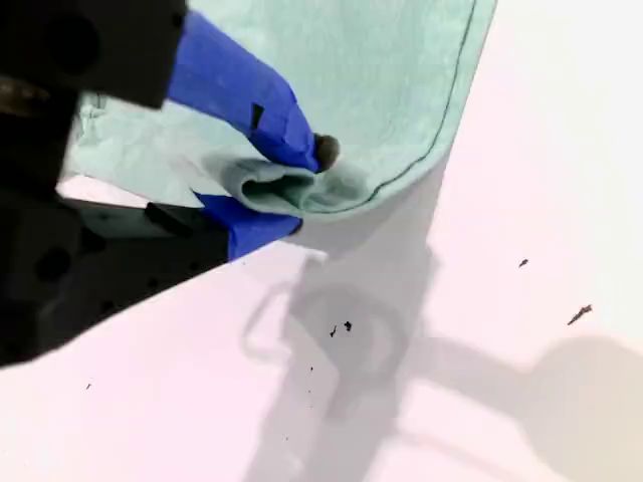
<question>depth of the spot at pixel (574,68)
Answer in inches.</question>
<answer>4.2in.</answer>
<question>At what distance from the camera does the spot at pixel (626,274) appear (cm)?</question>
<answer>10.4cm.</answer>
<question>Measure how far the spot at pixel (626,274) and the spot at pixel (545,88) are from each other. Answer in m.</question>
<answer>0.054m.</answer>
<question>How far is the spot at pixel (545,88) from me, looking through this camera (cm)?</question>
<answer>11.1cm.</answer>
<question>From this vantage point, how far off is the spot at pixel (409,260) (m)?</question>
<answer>0.136m.</answer>
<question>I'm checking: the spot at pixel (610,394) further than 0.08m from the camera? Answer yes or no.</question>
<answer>Yes.</answer>
